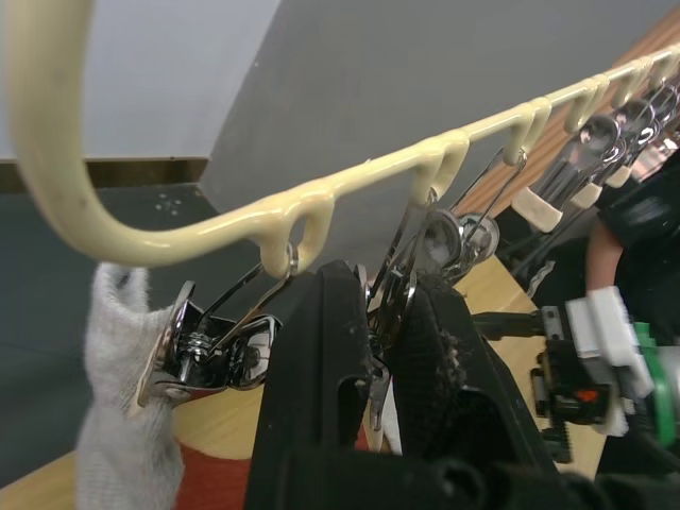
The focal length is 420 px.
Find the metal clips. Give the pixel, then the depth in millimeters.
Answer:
(389, 308), 86 millimeters

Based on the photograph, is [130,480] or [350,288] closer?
[350,288]

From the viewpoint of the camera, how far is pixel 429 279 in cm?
8.4

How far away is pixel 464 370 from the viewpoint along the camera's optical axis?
6.5 cm

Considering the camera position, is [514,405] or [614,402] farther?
[614,402]

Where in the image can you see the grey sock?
[117, 425]

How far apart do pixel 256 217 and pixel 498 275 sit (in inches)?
32.50

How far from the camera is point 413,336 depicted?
0.08 m

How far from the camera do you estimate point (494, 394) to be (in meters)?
0.06

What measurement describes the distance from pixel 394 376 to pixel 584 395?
22.9 cm

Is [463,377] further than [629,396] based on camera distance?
No

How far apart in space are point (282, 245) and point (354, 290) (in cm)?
1.6

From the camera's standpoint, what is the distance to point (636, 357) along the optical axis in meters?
0.23

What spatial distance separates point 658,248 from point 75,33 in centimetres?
106.9

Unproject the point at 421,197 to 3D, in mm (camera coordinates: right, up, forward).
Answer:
(19, 13, 97)

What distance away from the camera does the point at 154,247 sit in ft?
0.23

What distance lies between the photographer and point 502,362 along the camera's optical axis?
0.07 m

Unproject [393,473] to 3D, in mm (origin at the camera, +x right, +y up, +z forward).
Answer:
(7, -26, 49)

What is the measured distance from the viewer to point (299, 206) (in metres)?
0.08
